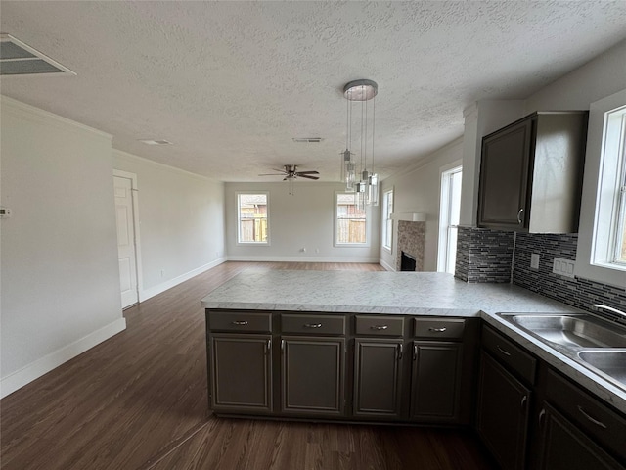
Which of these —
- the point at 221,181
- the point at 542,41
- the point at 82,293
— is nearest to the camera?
the point at 542,41

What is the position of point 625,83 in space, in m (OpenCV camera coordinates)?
(1.70, -0.82, 1.44)

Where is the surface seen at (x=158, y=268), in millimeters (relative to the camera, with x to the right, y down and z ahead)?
(-2916, 639, 5023)

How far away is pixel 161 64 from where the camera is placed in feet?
5.52

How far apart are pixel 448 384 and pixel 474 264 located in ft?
3.55

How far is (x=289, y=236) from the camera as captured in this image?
8125 mm

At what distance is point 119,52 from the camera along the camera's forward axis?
1566 mm

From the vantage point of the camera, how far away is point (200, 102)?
7.38 feet

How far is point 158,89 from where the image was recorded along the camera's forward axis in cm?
202

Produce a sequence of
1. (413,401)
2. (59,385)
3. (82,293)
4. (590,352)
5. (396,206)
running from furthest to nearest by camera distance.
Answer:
(396,206)
(82,293)
(59,385)
(413,401)
(590,352)

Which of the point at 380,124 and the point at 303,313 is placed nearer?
the point at 303,313

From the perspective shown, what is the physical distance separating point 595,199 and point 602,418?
4.03 feet

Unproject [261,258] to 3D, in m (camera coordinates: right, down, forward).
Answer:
(-1.59, 0.71, 8.23)

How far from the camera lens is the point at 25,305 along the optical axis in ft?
7.61

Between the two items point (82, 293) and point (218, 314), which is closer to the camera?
point (218, 314)

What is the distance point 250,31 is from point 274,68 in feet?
1.17

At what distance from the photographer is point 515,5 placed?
1213 mm

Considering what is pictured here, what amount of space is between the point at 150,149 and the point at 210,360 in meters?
3.35

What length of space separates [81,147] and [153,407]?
8.84 ft

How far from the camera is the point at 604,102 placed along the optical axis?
4.99ft

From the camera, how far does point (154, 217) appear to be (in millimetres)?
4828

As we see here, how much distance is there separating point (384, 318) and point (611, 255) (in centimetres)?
138

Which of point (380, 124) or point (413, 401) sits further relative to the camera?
point (380, 124)
